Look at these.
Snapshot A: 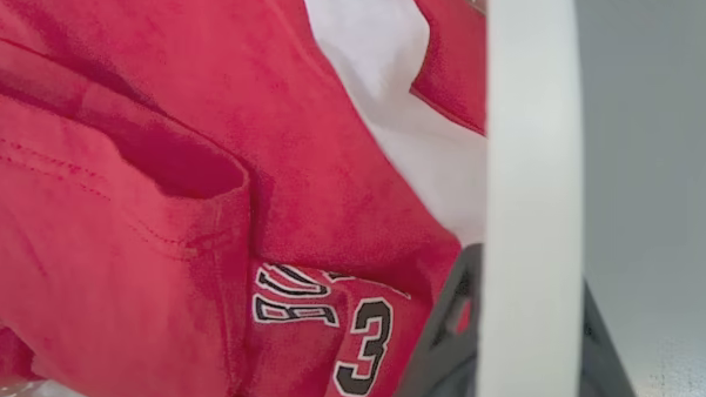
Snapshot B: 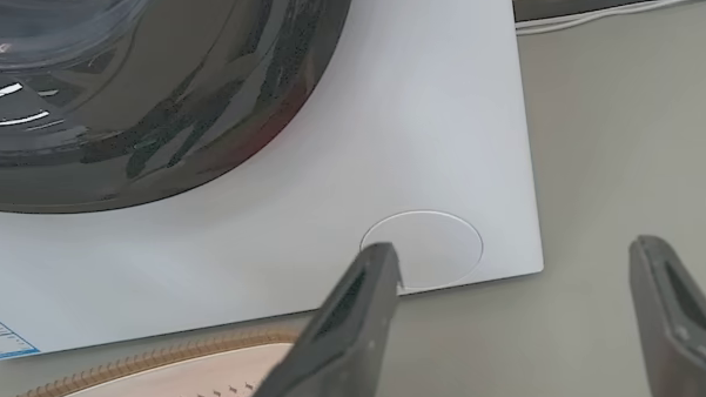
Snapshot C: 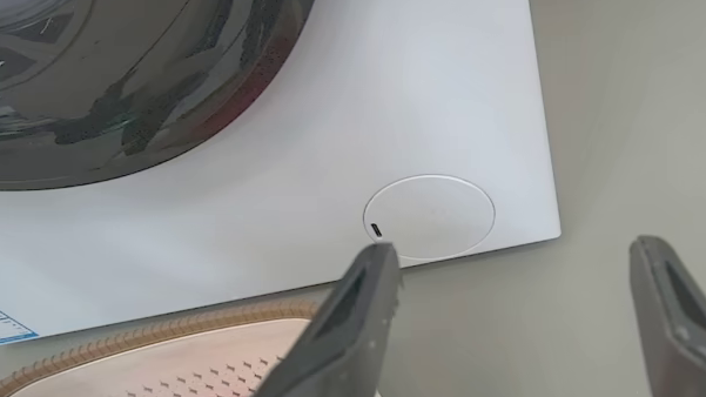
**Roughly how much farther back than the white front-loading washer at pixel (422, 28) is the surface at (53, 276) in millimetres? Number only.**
224

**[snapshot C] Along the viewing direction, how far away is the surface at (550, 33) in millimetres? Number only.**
684

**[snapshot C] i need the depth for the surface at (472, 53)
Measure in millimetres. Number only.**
346

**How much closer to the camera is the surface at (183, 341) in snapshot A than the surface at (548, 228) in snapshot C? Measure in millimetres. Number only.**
312

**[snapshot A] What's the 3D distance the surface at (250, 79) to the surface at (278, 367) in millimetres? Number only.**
82

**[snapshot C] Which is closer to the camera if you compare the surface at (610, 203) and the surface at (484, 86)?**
surface at (484, 86)

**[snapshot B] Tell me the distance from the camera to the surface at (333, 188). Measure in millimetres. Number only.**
463

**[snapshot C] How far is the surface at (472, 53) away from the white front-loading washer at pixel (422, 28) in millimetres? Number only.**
37

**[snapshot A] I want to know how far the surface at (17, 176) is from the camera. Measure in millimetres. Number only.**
188

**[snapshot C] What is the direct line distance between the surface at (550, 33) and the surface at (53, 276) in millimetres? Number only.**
576

